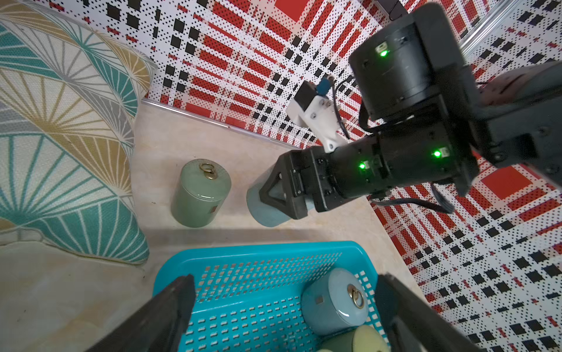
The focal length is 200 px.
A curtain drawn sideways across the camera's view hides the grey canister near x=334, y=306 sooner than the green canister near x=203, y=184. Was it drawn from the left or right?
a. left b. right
b
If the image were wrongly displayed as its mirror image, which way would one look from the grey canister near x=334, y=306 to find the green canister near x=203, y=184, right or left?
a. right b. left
a
